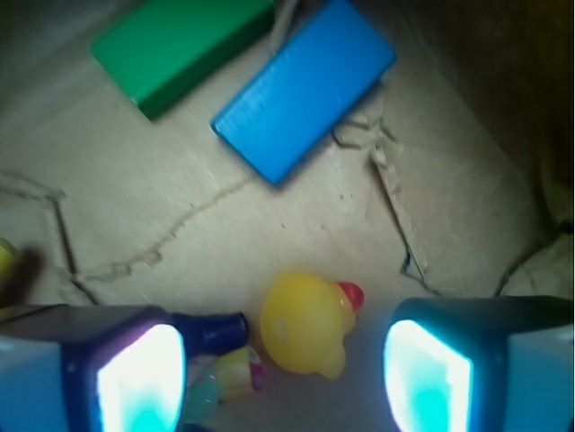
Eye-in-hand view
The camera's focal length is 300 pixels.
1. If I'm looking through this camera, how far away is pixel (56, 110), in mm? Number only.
105
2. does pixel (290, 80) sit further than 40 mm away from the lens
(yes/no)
yes
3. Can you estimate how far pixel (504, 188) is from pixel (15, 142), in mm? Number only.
188
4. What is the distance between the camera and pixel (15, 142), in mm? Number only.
103
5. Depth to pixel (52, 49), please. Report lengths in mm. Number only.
101
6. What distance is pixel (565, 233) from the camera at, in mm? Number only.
93
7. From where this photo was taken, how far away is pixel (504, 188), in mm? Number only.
110
